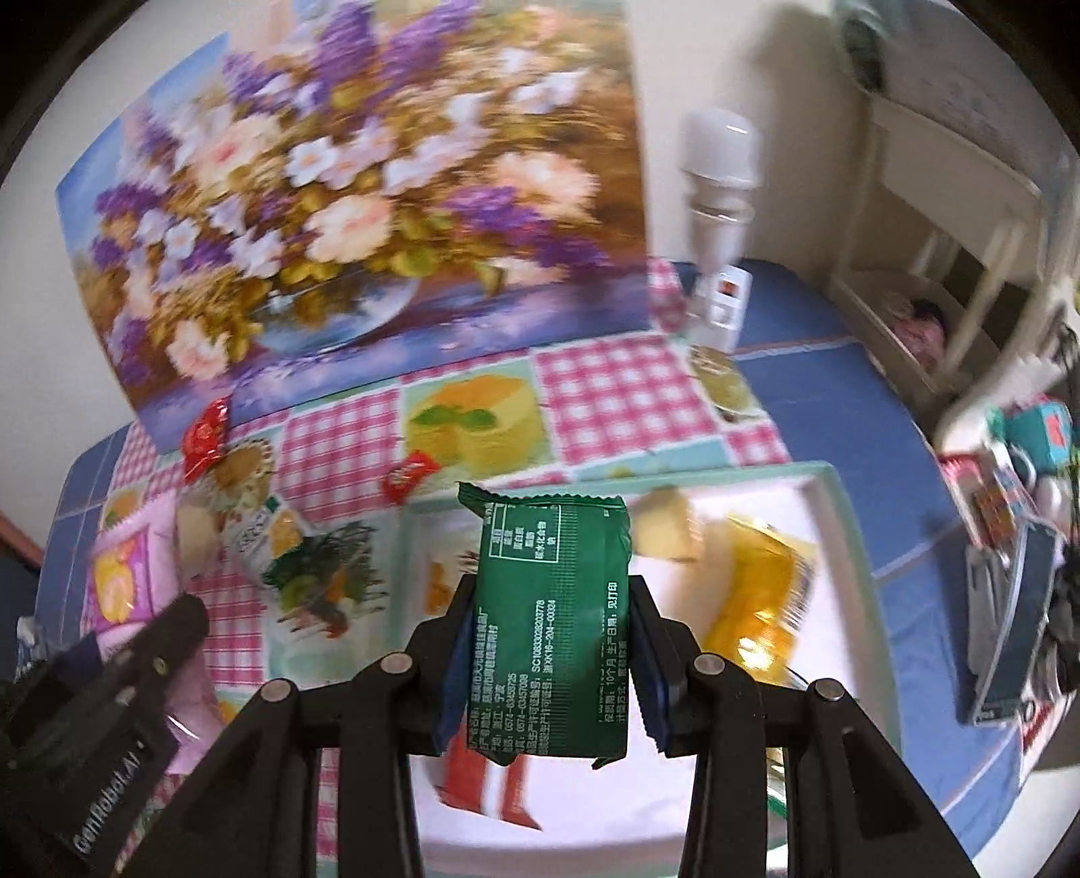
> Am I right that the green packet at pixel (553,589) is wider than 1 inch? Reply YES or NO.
YES
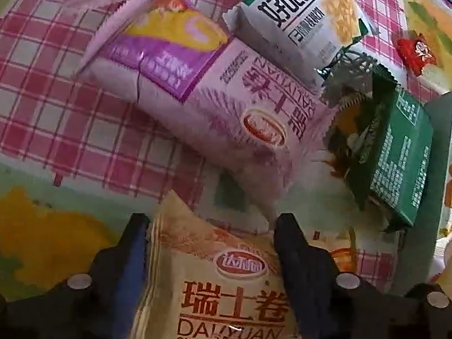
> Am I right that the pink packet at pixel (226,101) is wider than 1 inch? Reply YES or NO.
YES
